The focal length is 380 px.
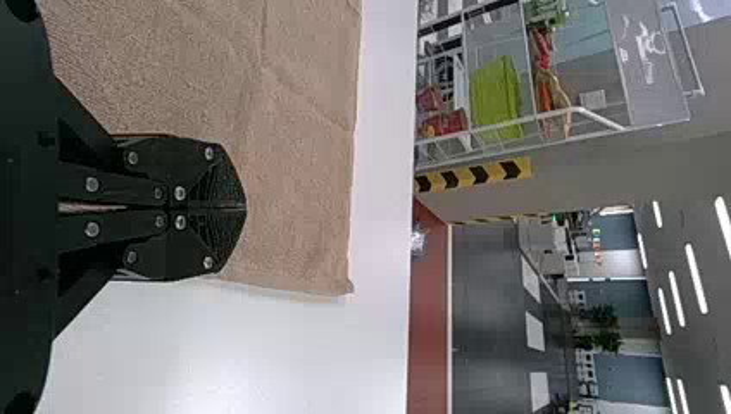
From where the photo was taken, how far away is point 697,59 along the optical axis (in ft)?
6.307

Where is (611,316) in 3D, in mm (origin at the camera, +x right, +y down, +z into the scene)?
(7500, 3474, 11595)

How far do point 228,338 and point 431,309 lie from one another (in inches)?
102.66

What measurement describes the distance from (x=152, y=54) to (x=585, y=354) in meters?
14.050

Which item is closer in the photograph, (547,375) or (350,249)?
(350,249)

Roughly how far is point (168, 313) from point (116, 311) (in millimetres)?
32

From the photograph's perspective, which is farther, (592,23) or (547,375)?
(547,375)

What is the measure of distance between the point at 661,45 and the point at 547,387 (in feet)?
22.449

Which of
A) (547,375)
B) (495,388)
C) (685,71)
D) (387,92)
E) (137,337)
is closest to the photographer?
(137,337)

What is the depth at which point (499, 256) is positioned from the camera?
4857 millimetres

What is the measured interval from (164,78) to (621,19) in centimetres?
209.9

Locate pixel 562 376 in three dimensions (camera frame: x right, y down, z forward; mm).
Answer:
(4351, 3893, 8423)

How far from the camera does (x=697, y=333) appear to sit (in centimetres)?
710.3

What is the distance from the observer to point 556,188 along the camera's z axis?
2388mm

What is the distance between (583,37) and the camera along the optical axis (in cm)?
217.8

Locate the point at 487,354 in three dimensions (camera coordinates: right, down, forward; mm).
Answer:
(1162, 1496, 3738)

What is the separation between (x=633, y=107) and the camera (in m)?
1.570

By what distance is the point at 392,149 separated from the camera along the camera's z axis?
56.5 centimetres

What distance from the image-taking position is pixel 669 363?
991.3cm

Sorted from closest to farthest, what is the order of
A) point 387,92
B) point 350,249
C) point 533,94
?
1. point 350,249
2. point 387,92
3. point 533,94

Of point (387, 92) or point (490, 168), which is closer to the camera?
point (387, 92)

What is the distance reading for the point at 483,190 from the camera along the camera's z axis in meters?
2.502

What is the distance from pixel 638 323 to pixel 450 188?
40.024 ft
